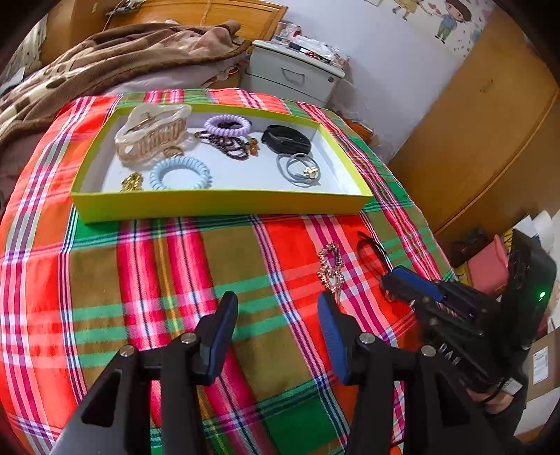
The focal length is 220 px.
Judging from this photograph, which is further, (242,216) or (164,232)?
(242,216)

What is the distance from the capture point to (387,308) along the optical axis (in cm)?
18.2

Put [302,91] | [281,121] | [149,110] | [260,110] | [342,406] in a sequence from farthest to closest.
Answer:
[302,91] → [281,121] → [260,110] → [149,110] → [342,406]

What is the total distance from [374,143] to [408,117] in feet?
1.122

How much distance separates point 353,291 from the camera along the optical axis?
180 mm

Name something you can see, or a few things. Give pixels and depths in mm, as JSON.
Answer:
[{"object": "matt cardboard tray", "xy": [217, 205], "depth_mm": 158}]

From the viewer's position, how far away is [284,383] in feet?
0.385

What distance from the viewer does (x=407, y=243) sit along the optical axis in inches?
9.91

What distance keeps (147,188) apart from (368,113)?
4.580 feet

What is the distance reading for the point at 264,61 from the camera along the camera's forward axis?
0.660m

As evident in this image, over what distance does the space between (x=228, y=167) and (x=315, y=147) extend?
0.500ft

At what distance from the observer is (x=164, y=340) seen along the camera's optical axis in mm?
109

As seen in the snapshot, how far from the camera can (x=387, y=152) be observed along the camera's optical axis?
1.260 meters

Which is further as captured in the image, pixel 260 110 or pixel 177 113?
pixel 260 110

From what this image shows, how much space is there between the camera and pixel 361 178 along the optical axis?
22.3cm

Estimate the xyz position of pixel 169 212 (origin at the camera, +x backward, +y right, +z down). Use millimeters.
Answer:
(-148, -81, -21)

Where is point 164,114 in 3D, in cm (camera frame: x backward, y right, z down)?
(-17.5, -11.8, -13.3)

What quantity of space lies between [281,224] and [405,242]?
18.0 cm
